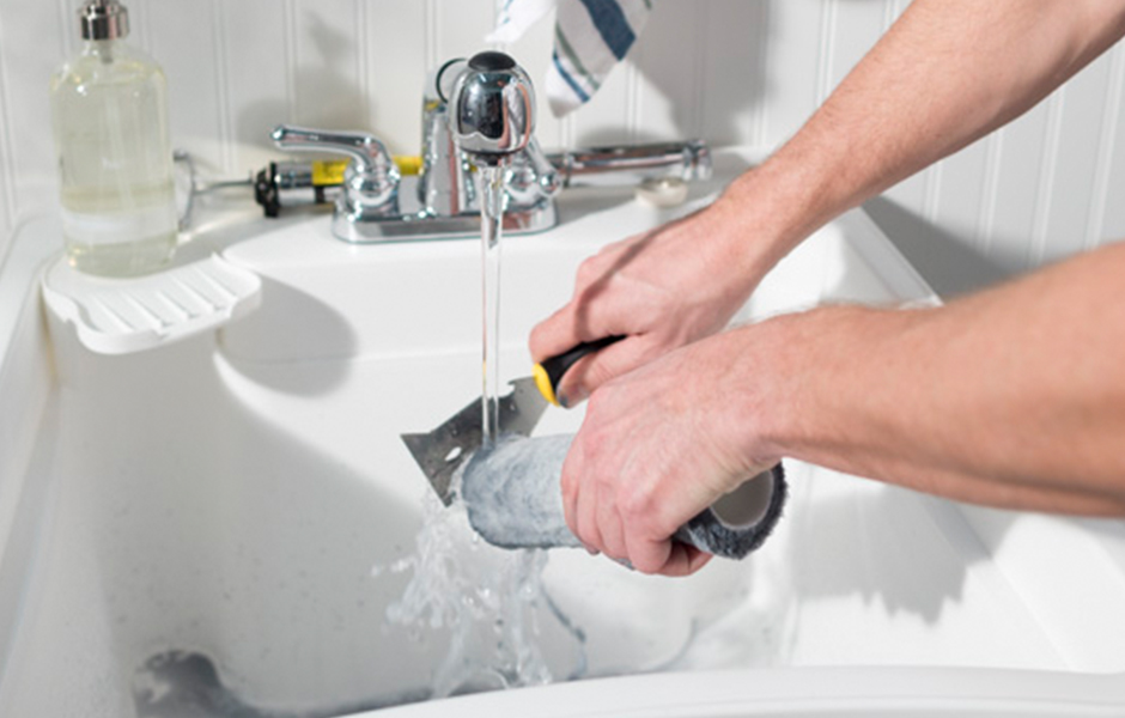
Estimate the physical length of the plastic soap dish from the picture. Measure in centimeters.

13 cm

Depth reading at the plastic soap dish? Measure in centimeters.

147 cm

